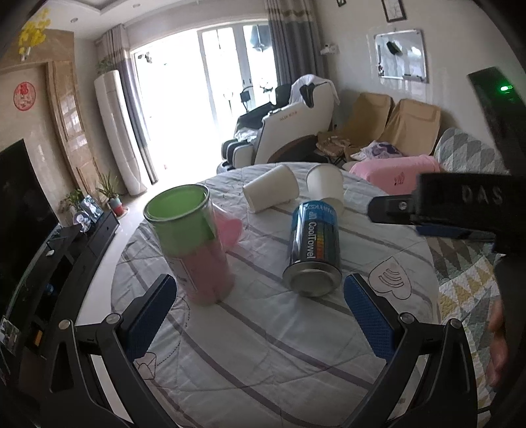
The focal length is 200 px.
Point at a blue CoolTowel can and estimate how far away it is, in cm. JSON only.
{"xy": [314, 249], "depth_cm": 19.4}
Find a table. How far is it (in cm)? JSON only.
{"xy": [263, 346], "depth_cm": 17.1}
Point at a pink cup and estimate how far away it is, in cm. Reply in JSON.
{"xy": [230, 230], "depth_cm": 28.4}
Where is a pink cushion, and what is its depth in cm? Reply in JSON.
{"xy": [394, 174], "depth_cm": 76.5}
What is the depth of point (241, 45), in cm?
196.7
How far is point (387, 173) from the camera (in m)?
0.758
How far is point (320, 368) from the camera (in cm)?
14.2
